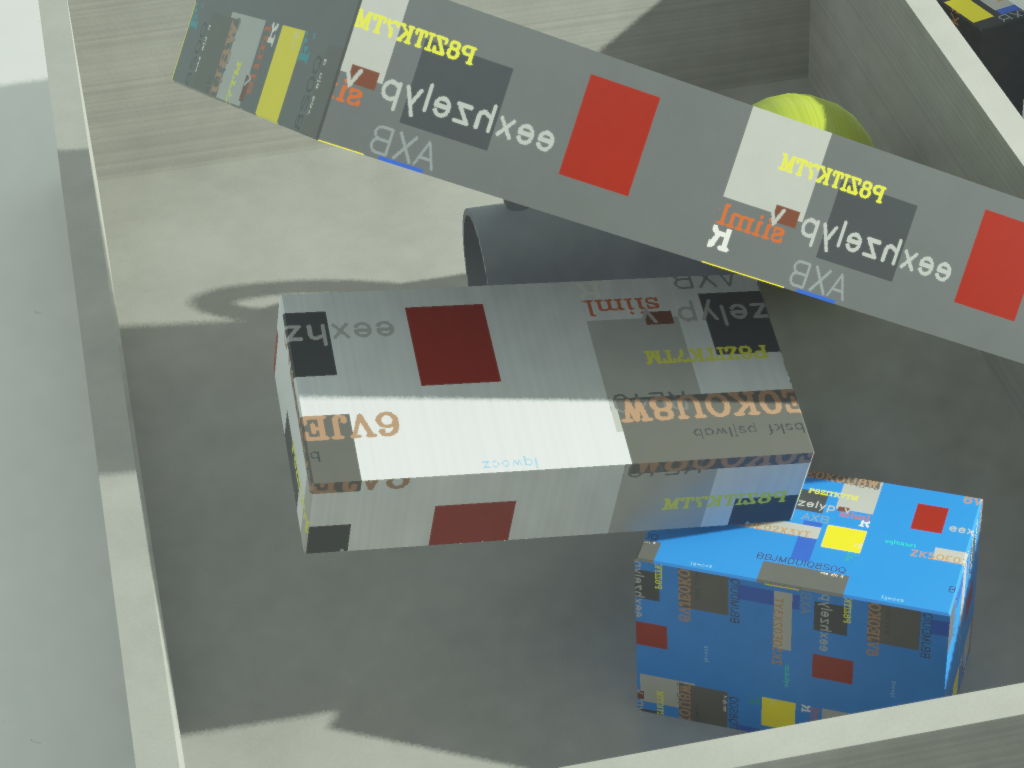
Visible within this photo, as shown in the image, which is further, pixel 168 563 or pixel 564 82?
pixel 168 563

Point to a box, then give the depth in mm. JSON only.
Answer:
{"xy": [809, 607], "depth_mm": 907}

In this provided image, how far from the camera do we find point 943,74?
3.689 feet

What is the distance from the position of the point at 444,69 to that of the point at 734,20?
0.517m

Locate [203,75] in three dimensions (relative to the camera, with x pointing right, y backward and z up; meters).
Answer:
(-0.116, -0.957, 0.116)

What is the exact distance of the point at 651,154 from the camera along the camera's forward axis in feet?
2.789

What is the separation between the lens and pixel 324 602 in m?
1.023

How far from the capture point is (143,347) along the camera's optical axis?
1.170m

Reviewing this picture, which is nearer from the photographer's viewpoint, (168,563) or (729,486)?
(729,486)

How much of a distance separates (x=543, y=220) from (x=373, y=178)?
0.185 metres

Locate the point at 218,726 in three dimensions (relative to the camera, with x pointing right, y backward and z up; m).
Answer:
(-0.112, -0.969, -0.130)

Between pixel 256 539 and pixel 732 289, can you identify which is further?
pixel 256 539

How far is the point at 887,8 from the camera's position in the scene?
1188 millimetres

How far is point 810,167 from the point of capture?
0.871 metres

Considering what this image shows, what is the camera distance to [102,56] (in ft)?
4.094

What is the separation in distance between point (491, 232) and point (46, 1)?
0.829 feet

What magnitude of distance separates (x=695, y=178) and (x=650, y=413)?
0.308ft

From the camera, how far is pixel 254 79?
2.927ft
